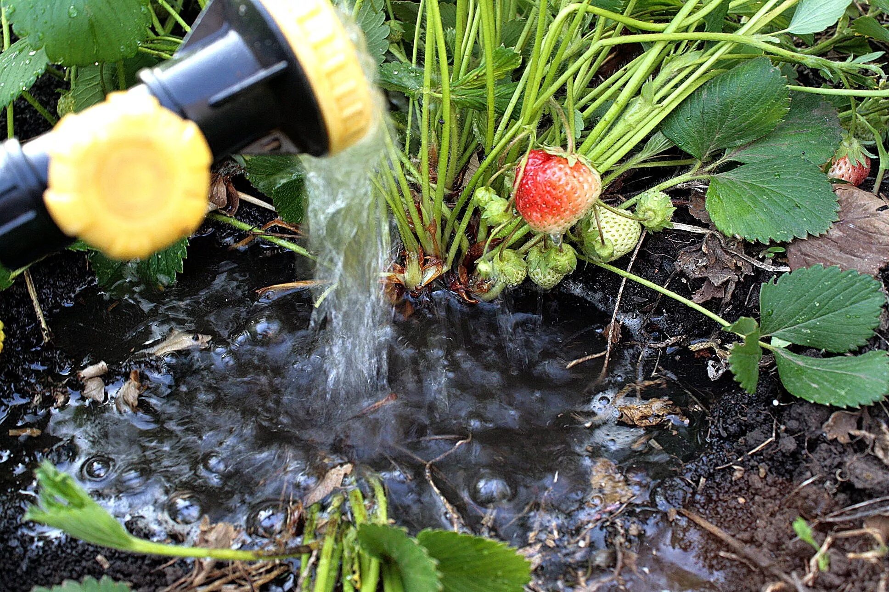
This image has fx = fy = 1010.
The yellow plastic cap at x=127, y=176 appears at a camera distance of 27.8 cm.
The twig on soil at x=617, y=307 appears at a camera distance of 44.0 cm.
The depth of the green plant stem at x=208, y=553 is 31.7 cm.
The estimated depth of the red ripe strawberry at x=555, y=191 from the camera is 37.1 cm.
